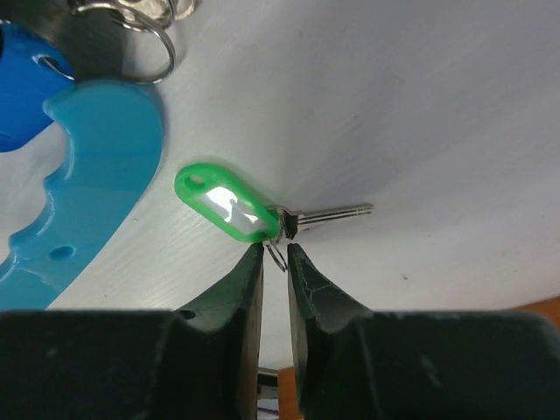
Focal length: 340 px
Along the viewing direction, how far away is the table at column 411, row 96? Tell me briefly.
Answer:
The table at column 411, row 96 sits about 0.098 meters away.
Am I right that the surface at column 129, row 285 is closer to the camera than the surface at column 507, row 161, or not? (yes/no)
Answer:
No.
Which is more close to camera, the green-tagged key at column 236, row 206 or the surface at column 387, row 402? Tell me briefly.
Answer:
The surface at column 387, row 402 is closer.
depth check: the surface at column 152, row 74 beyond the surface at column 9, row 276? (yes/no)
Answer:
No.
